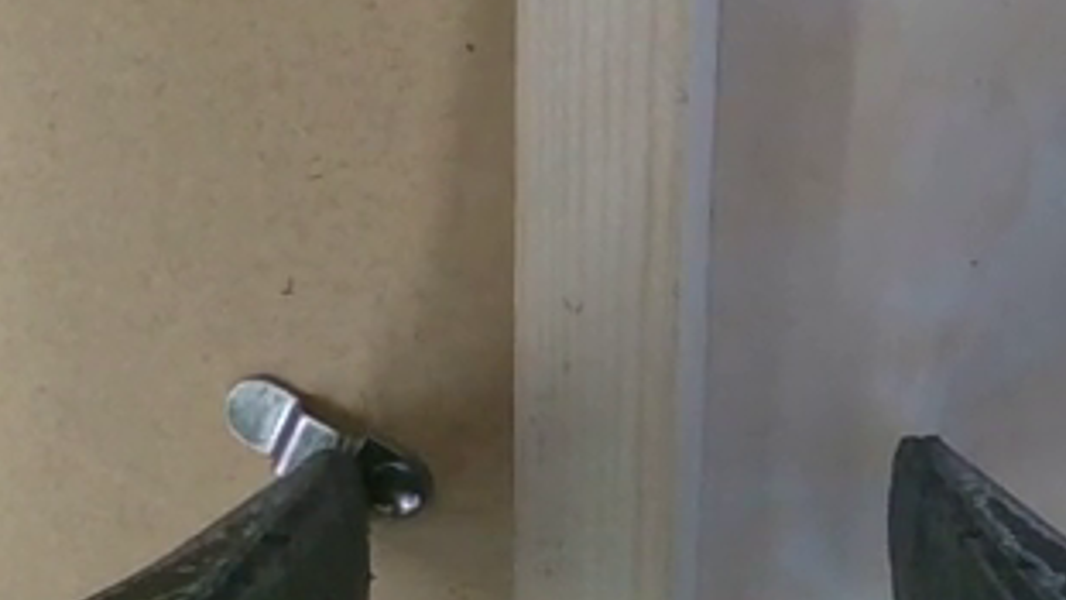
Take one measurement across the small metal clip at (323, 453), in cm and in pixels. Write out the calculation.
Actual size ~ 2.4 cm
Opposite edges: (228, 401), (423, 508)
Apparent size = sqrt((423 - 228)**2 + (508 - 401)**2) = 222 px
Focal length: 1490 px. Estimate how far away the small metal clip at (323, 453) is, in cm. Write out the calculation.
Depth = focal length * actual size / apparent size = 1490 * 2.4 / 222 = 16.1 cm
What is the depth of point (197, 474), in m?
0.165
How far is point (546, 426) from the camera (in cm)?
15.4
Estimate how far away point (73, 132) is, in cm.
15.6
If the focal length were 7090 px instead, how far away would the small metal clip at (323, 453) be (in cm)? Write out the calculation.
Depth = focal length * actual size / apparent size = 7090 * 2.4 / 222 = 76.6 cm
